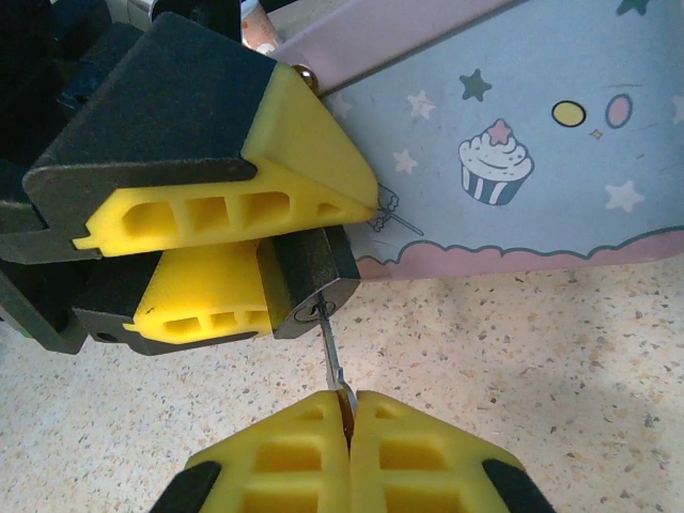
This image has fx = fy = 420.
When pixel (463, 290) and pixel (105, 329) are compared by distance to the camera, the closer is pixel (105, 329).
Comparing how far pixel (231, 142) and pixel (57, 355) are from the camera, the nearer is pixel (231, 142).
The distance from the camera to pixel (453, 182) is 98 millimeters.
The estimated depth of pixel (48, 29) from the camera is 90 millimeters.
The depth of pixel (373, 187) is 101 millimeters.
